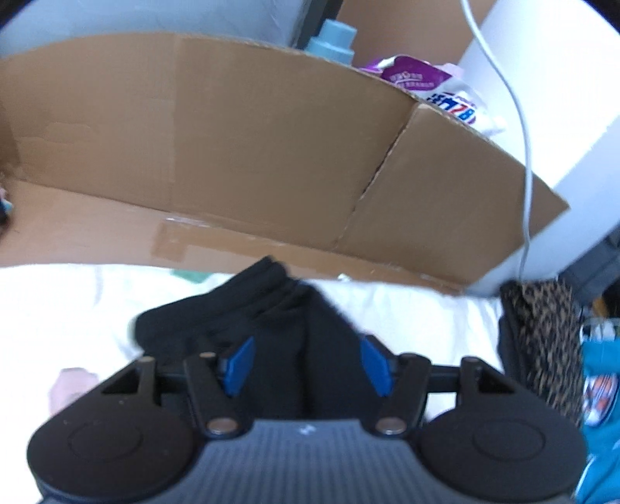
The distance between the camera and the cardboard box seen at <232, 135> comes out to 8.7 inches.
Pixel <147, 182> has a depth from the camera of 10.3 inches.
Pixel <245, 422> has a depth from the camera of 2.4 inches.
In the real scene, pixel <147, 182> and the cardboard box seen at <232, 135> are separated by 4.6 inches, point to point.
